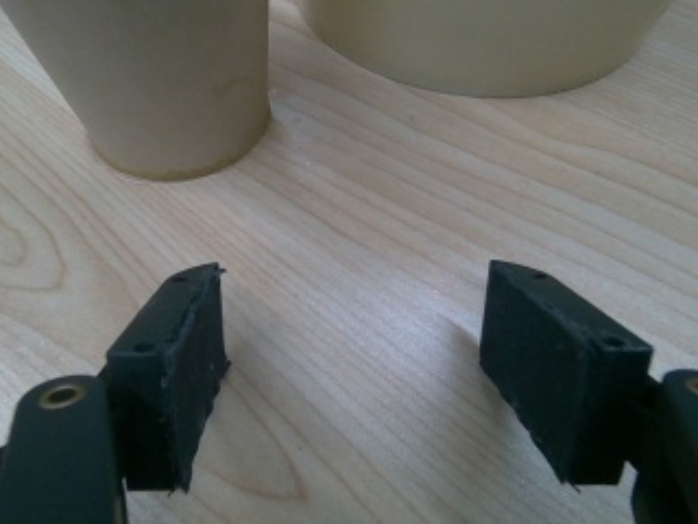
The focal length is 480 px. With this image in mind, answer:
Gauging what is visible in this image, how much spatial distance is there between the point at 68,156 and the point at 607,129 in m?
0.163

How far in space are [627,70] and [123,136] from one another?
0.162 meters

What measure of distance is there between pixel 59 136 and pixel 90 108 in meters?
0.035

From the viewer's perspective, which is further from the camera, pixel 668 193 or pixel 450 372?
pixel 668 193

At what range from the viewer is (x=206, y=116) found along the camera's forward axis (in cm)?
11.7

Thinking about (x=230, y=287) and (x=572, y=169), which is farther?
(x=572, y=169)

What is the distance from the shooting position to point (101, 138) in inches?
4.82

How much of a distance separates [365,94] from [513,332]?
0.100 m

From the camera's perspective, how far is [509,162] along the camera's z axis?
0.464 feet

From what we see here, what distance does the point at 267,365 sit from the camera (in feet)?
0.346

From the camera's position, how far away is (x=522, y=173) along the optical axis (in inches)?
5.51

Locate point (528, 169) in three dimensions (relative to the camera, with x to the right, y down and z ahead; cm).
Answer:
(5.2, -2.7, 14.1)

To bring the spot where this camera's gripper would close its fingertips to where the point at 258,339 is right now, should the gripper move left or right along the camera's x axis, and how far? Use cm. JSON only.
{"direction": "left", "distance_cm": 2.1}

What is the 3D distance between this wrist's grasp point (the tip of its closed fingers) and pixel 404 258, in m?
0.018

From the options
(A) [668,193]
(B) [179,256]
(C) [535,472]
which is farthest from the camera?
(A) [668,193]

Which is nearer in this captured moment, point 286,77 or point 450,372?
point 450,372

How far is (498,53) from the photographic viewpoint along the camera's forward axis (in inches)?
5.58

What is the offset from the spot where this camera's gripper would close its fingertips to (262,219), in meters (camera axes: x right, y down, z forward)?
(-0.023, -0.018, 0.013)

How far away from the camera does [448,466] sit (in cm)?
9.7

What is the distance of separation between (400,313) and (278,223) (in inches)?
1.57

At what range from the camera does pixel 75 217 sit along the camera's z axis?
0.401 feet

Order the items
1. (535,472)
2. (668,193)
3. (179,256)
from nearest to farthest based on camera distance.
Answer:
(535,472) → (179,256) → (668,193)

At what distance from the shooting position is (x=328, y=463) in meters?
0.096

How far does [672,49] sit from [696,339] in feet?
0.372

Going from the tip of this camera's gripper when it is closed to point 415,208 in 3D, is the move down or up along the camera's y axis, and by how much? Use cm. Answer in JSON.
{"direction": "up", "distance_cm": 2.1}

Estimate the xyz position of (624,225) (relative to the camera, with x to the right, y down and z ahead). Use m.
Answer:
(0.073, -0.010, 0.132)

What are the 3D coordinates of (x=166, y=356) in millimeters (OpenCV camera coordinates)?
(-23, 12, 59)
